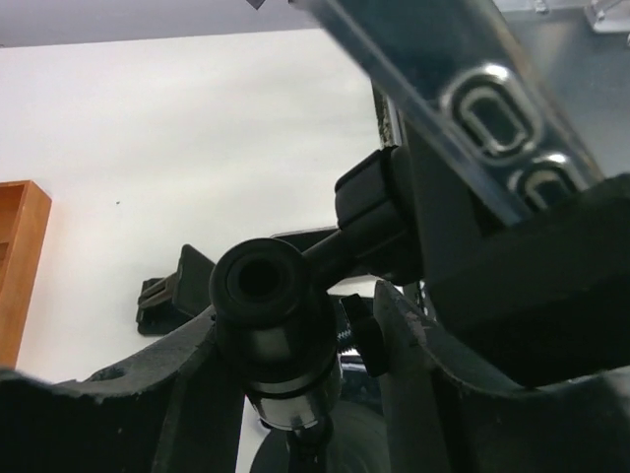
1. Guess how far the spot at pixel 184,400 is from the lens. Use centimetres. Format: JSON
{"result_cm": 7.1}
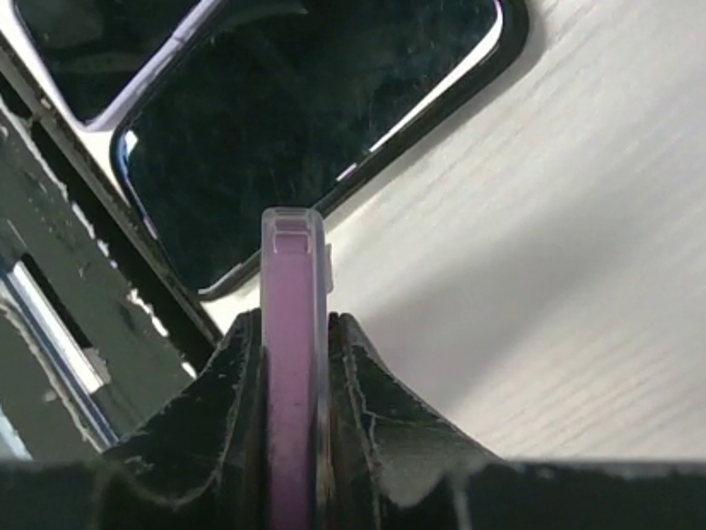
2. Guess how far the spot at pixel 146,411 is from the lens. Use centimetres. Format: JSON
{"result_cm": 30.0}
